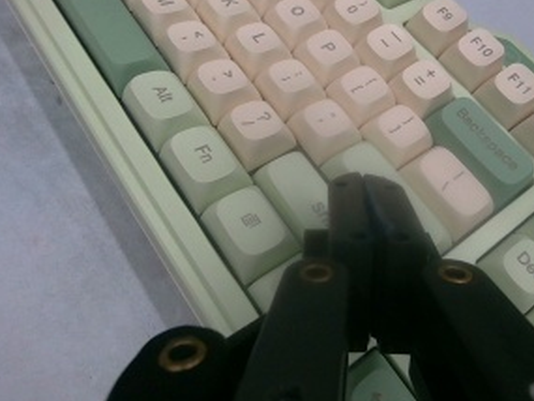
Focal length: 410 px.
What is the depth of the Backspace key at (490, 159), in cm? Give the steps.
Physical size ≈ 3.6 cm
Opposite edges: (444, 105), (520, 193)
Size in the image = √((520 - 444)² + (193 - 105)²) = 116 px
Distance = focal length × physical size / size in the image = 410 × 3.6 / 116 = 12.7 cm
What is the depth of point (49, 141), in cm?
13.3
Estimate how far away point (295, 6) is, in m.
0.14
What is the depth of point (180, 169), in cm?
10.8
